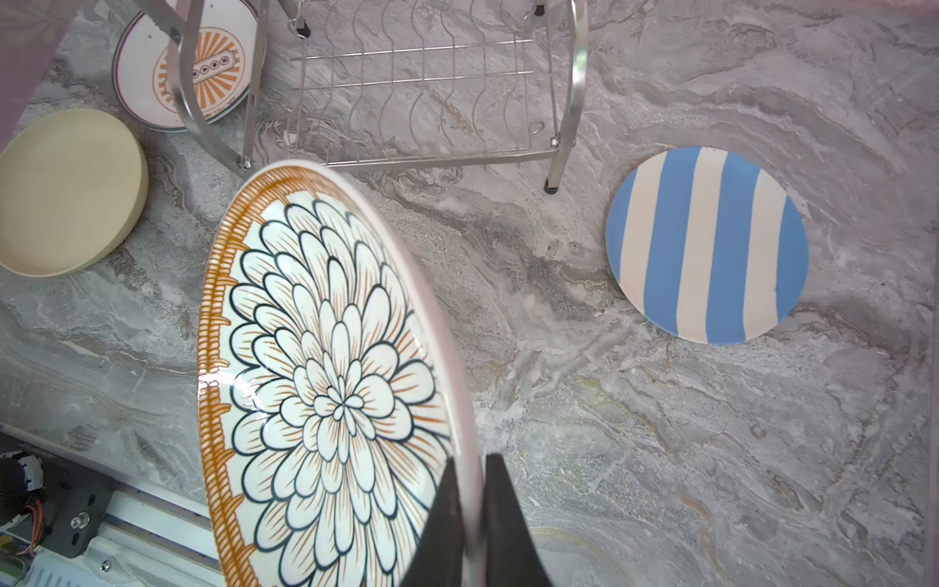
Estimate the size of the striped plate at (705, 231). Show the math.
Physical span: about 20.4 cm
Edges: (660, 327), (754, 165)
Span in the image = sqrt((754 - 660)^2 + (327 - 165)^2) = 187 px
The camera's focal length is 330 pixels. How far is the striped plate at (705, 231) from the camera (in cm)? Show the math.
Distance = focal length * physical span / span in the image = 330 * 20.4 / 187 = 36.0 cm
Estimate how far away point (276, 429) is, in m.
0.176
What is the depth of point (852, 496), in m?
0.309
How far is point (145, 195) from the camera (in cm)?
39.9
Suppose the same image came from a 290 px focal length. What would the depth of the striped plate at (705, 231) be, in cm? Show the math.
Distance = focal length * physical span / span in the image = 290 * 20.4 / 187 = 31.6 cm
